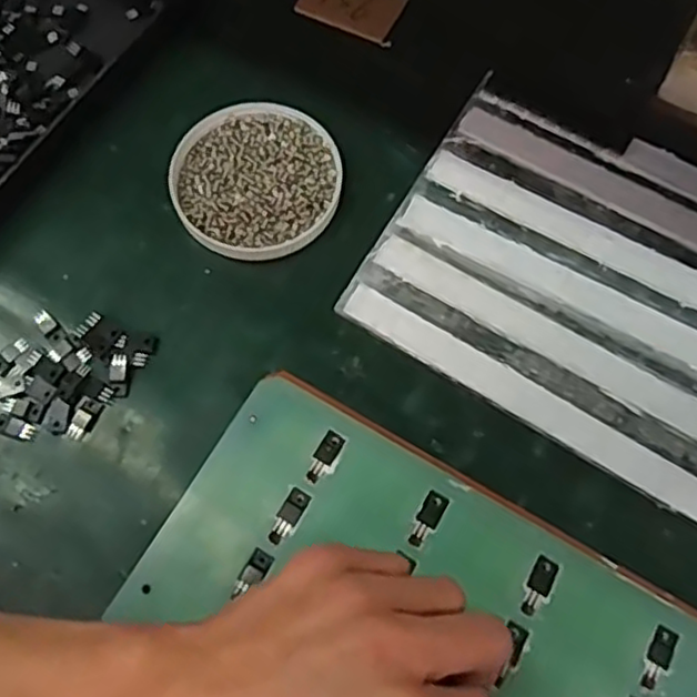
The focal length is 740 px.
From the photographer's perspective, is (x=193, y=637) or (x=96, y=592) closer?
(x=193, y=637)

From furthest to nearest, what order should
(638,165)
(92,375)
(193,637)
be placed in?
(638,165) → (92,375) → (193,637)

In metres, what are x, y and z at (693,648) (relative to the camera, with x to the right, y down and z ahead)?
(0.146, 0.128, 0.333)

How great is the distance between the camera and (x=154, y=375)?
0.40m

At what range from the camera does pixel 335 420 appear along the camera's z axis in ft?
1.20

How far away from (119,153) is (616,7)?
338 millimetres

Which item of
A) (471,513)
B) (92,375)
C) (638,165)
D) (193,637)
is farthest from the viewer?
(638,165)

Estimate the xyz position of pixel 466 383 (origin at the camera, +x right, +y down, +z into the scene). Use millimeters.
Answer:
(61, 18, 394)

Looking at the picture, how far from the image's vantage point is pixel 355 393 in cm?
39.8

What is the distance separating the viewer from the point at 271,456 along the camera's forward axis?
0.36m

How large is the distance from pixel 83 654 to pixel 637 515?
0.26 metres

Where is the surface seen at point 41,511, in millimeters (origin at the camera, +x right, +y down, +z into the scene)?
(-155, 81, 371)

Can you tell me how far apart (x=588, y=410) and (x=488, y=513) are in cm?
8.8

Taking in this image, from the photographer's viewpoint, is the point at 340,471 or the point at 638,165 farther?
the point at 638,165

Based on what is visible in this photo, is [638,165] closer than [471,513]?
No

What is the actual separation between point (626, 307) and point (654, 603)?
0.492 ft

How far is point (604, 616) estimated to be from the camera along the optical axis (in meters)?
0.34

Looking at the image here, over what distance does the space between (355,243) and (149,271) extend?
0.389 ft

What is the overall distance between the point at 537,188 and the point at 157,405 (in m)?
0.25

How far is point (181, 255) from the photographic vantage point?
418 millimetres

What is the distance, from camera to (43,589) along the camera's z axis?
0.36 m

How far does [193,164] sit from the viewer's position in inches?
17.18

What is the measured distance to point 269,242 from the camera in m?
0.42
